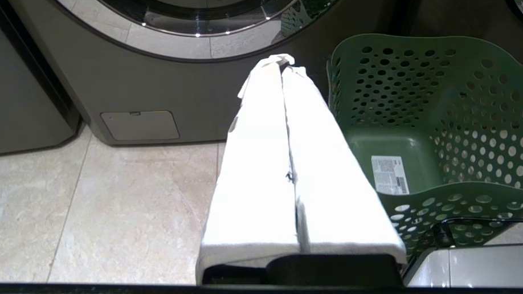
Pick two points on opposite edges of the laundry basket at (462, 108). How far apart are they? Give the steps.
True size: about 32.2 cm
Edges: (430, 37), (511, 217)
Size in the image = sqrt((511 - 430)^2 + (217 - 37)^2) = 197 px
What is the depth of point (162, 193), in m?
0.836
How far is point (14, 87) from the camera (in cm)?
75.7
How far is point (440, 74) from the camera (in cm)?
73.7
